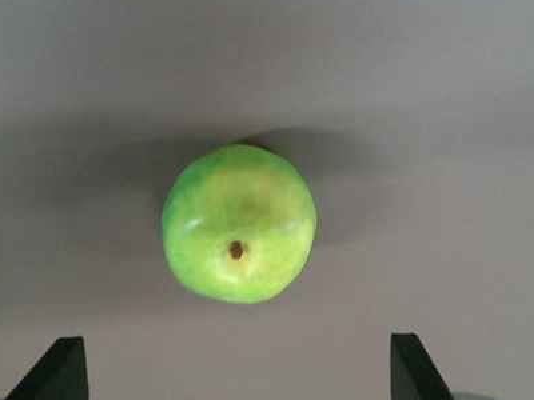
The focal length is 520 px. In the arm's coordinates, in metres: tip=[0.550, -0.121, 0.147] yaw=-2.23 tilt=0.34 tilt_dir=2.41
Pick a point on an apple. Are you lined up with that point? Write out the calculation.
Apple: at (238, 223)
Spot straight below the gripper: (254, 184)
Error right in the image: about -0.008 m
Error up in the image: about -0.016 m
Image right, in the arm's axes = (cos(yaw), sin(yaw)) = (cos(-2.23), sin(-2.23)) = (-0.612, -0.790)
Image up, in the arm's axes = (-sin(yaw), cos(yaw)) = (0.790, -0.612)
Move = error right * image right + error up * image up = -0.008 * (-0.612, -0.790) + (-0.016) * (0.790, -0.612) = (-0.008, 0.016) m
Target = tip + move = (0.550, -0.121) + (-0.008, 0.016) = (0.542, -0.105) m
Length of the move = sqrt((-0.008)^2 + 0.016^2) = 0.018 m
Lined up (within 0.02 m)? 0.018 < 0.02, so yes
